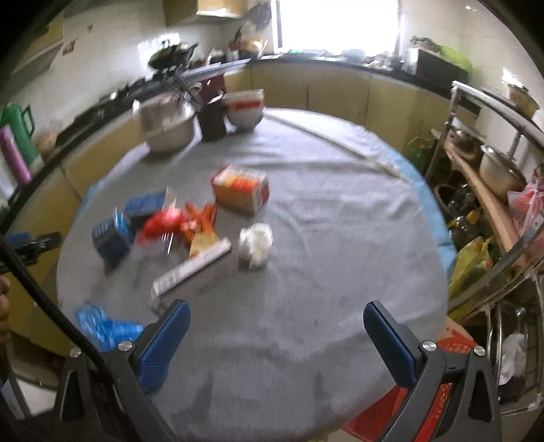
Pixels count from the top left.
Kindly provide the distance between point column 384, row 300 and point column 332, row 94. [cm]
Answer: 144.4 centimeters.
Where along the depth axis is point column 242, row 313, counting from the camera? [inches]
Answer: 9.1 inches.
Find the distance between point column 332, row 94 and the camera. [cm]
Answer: 115.3 centimeters.
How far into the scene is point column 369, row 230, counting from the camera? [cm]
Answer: 29.7 centimeters.
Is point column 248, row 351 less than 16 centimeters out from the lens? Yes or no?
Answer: No.
